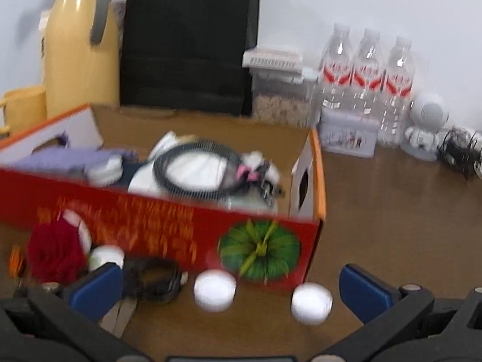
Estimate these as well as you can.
If the photo were rotated 360 degrees, which side would the purple cloth at 61,160 end up on, left or right?
Left.
For the quickest grab of the purple cloth at 61,160, should the gripper parked at the left or right edge of the picture be used?
Left.
